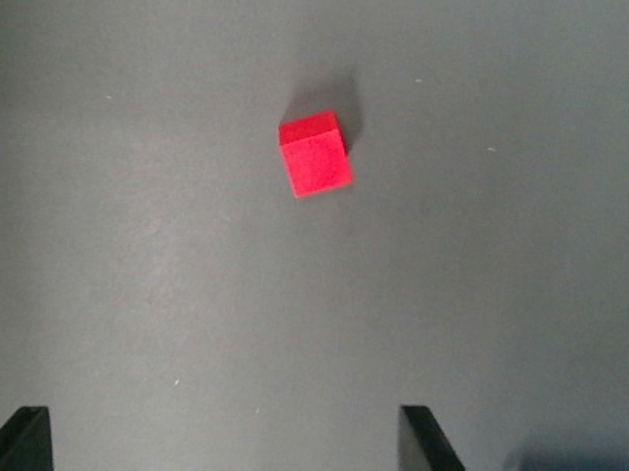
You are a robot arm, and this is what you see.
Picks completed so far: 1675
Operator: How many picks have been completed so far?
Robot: So far, 1675 picks have been completed.
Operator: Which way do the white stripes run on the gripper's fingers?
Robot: No stripes; the fingers are plain black.
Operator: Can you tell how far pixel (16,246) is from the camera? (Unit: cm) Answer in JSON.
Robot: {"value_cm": 39.8}
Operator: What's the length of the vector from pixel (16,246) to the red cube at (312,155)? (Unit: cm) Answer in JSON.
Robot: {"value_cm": 22.4}
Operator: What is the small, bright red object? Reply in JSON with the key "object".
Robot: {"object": "cube"}
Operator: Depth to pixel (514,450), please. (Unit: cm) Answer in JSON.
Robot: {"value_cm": 51.7}
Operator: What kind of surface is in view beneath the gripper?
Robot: A plain, flat grey surface.
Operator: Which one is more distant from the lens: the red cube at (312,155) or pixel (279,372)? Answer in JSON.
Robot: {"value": "pixel (279,372)"}
